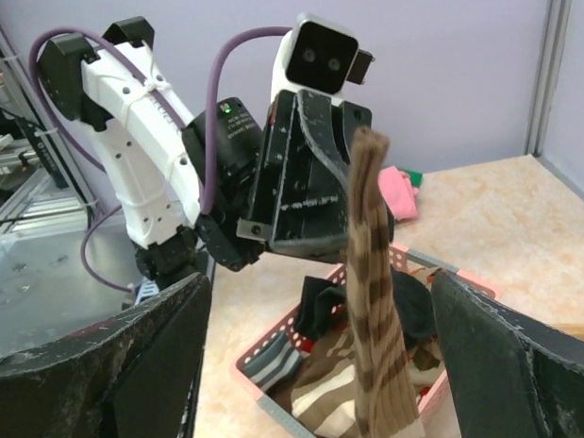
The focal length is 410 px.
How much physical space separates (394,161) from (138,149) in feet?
1.967

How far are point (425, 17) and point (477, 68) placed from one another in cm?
16.1

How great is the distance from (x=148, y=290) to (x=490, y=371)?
72.4 cm

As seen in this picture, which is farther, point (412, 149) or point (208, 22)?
point (412, 149)

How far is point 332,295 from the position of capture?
1.666ft

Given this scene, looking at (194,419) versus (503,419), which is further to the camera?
(194,419)

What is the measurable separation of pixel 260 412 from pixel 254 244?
0.272 meters

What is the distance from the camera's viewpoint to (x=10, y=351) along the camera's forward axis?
687mm

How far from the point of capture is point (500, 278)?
61.1cm

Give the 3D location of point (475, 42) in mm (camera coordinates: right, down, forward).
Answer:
(365, -353, 781)

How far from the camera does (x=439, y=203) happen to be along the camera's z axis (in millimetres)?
794

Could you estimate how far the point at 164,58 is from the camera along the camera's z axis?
0.795 meters

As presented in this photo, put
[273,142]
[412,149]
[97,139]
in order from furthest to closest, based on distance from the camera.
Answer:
[412,149]
[97,139]
[273,142]

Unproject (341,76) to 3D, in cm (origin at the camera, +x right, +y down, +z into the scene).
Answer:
(3.4, -9.7, 27.9)

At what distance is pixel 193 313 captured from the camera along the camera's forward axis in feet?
0.427

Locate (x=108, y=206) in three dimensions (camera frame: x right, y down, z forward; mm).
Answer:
(-415, -29, 976)

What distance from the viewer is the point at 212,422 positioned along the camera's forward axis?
0.524 metres

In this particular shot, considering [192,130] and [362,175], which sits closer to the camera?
[362,175]

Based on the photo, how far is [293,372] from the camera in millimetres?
519

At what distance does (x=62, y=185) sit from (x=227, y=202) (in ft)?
3.138

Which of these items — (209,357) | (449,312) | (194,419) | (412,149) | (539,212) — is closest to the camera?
(449,312)

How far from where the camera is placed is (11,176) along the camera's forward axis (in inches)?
54.90

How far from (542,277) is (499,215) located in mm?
166
